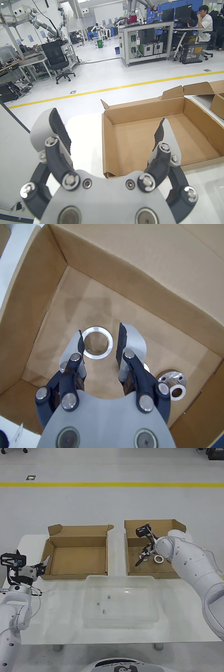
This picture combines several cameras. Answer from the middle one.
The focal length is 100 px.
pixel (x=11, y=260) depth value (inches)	5.3
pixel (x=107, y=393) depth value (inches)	7.2
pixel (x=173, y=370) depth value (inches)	6.7
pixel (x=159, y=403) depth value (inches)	2.5
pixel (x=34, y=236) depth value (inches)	3.0
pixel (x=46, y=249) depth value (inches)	3.7
